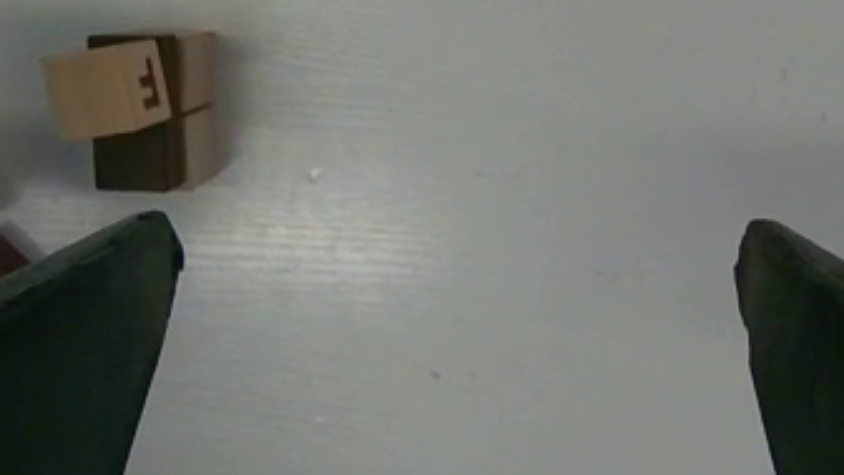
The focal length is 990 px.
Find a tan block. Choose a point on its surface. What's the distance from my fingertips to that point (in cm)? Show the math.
Where the fingertips would meet: at (451, 240), depth ≈ 14.9 cm
Tan block: at (106, 91), depth ≈ 33.5 cm
Ahead = object depth - fingertip depth = 33.5 - 14.9 = 18.6 cm
Right of the fingertips ≈ -12.4 cm
Down from the fingertips ≈ -2.7 cm
Straight-line distance = sqrt(ahead^2 + right^2 + down^2) = sqrt(18.6^2 + (-12.4)^2 + (-2.7)^2) = 22.5 cm
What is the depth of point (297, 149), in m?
0.412
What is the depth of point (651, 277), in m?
0.403
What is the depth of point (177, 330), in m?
0.431
